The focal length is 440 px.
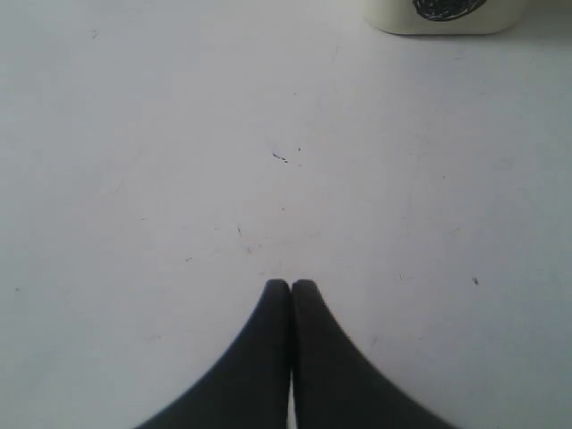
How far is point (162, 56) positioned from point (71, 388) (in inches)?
12.52

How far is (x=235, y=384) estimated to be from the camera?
70mm

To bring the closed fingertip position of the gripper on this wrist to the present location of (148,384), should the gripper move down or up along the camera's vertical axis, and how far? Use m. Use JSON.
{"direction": "down", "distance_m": 0.063}

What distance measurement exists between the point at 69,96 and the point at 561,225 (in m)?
0.406

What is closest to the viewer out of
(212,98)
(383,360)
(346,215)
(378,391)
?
(378,391)

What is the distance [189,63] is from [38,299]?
0.264m

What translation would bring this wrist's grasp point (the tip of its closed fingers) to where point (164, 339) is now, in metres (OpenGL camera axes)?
(-0.066, -0.045, -0.115)

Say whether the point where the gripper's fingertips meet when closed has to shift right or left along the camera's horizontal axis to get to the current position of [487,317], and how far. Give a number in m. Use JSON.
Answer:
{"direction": "right", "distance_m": 0.109}

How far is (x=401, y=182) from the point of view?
31.8 centimetres

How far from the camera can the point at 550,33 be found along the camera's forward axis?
0.446 metres

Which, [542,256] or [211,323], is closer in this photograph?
[211,323]

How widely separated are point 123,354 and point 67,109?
0.806 ft

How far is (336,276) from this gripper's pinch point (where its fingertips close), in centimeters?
14.6

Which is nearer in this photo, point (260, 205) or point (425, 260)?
point (425, 260)

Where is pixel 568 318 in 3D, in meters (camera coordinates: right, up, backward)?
(0.156, -0.068, -0.243)

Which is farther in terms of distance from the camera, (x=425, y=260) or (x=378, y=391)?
(x=425, y=260)

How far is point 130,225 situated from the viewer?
0.293 metres

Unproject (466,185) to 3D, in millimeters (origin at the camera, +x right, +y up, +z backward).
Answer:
(131, 7, -316)

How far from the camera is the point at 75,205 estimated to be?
12.14 inches

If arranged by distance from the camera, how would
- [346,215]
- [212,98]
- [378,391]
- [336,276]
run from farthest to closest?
1. [212,98]
2. [346,215]
3. [336,276]
4. [378,391]

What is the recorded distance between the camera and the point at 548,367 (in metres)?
0.229

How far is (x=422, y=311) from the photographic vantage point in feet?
0.798

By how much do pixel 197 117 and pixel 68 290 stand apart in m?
0.176

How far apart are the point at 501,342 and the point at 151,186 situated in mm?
242

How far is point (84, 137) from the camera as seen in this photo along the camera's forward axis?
1.184 feet

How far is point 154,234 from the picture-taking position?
0.943 feet

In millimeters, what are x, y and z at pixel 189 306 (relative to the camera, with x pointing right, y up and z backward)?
(-53, -62, -247)
